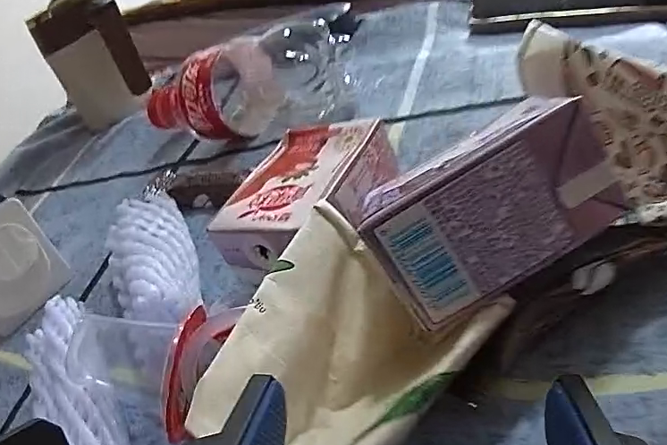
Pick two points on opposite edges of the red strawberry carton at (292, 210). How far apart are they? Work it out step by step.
Actual size ≈ 8.3 cm
Endpoints: (239, 272), (372, 119)
Size in pixels = √((372 − 239)² + (272 − 119)²) = 203 px
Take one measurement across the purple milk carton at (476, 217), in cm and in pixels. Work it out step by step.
Actual size ≈ 6.9 cm
Endpoints: (386, 271), (601, 145)
Size in pixels = √((601 − 386)² + (271 − 145)²) = 249 px
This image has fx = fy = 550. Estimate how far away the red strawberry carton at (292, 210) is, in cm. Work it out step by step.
Distance = focal length × actual size / size in pixels = 550 × 8.3 / 203 = 22.5 cm
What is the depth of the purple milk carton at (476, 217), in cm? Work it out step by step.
Distance = focal length × actual size / size in pixels = 550 × 6.9 / 249 = 15.2 cm
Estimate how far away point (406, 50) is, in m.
0.352
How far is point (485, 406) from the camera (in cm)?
15.3
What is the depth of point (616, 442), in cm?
8.9
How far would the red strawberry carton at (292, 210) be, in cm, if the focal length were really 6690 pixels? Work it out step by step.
Distance = focal length × actual size / size in pixels = 6690 × 8.3 / 203 = 273.5 cm
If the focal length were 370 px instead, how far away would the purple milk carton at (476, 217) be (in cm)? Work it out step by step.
Distance = focal length × actual size / size in pixels = 370 × 6.9 / 249 = 10.3 cm
